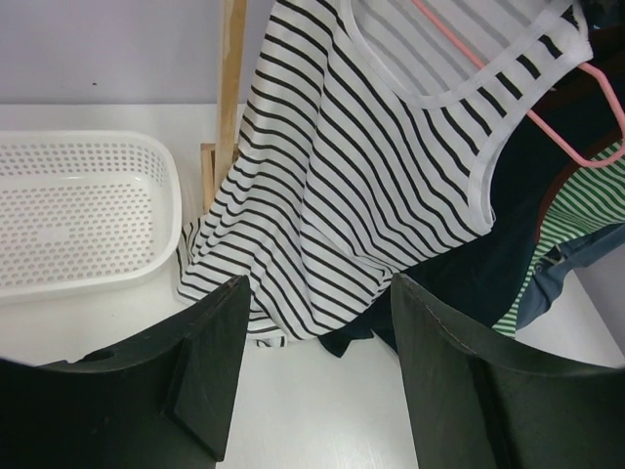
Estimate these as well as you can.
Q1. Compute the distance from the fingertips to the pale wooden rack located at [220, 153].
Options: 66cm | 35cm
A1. 35cm

